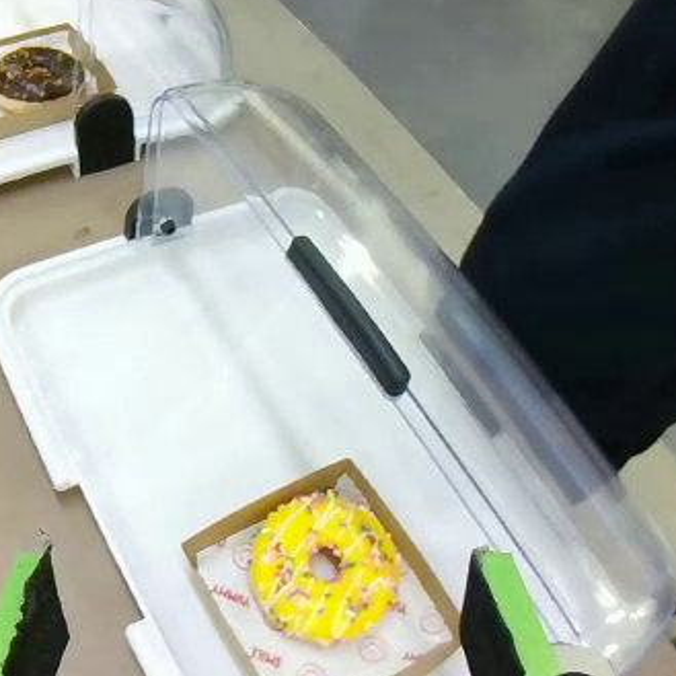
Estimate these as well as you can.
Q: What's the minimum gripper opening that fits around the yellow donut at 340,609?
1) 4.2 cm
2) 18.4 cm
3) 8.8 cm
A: 3)
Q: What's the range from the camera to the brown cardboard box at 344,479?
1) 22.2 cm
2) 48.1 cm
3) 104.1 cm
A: 2)
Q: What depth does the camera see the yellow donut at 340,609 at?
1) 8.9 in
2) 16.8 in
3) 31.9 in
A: 2)
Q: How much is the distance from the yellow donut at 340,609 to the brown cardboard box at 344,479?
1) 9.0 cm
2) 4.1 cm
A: 1)
